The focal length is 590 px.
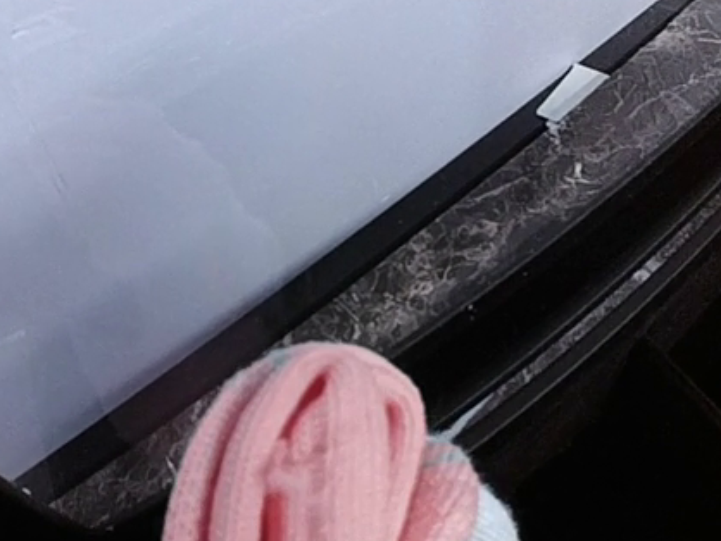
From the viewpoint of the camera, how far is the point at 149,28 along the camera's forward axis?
173mm

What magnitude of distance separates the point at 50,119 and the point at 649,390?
0.209 meters

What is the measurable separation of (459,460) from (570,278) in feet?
0.322

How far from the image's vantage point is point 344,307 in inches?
10.61

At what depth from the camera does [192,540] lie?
0.184ft

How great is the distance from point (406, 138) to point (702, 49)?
23.1 cm

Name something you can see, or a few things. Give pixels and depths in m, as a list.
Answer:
- pink sock roll (307, 507): 0.058 m

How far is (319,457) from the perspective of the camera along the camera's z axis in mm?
63

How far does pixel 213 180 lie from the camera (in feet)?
0.747

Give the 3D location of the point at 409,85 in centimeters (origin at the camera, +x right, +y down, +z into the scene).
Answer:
(2.4, -8.7, 27.1)

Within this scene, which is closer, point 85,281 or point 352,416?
point 352,416

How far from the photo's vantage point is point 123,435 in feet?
0.828

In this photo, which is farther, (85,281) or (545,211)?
(545,211)

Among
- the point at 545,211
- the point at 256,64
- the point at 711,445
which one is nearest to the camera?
the point at 711,445

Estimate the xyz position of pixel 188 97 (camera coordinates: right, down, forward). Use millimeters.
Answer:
(-61, -62, 199)

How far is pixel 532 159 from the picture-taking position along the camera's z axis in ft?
1.000

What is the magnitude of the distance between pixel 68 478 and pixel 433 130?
25.1 cm

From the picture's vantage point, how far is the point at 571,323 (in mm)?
156
